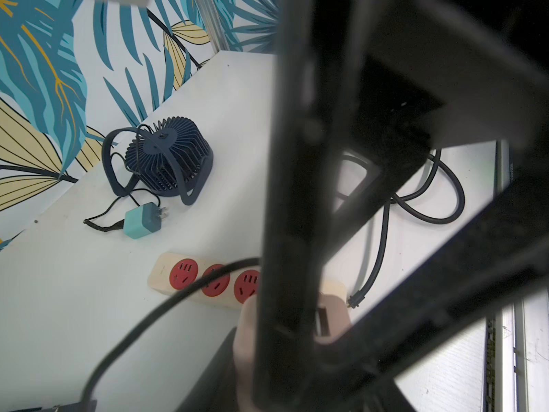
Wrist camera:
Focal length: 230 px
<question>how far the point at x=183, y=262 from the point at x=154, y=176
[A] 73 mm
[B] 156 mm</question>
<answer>B</answer>
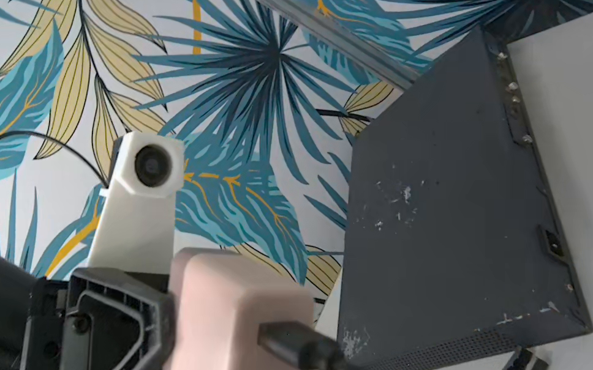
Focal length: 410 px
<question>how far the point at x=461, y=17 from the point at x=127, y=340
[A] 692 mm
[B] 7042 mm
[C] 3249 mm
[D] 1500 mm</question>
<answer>A</answer>
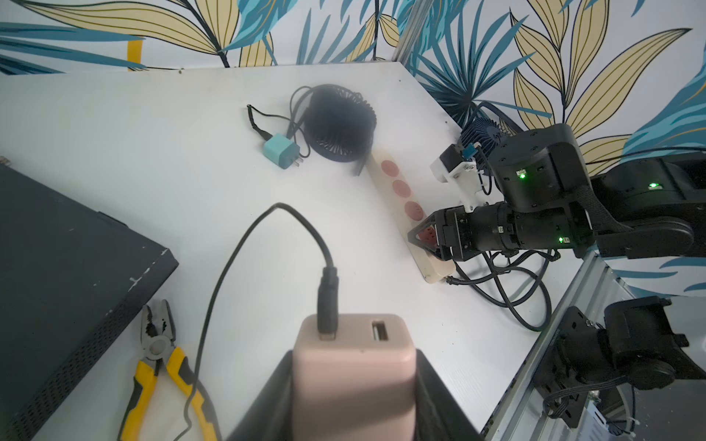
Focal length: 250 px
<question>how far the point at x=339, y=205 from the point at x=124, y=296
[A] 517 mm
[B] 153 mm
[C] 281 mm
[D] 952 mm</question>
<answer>C</answer>
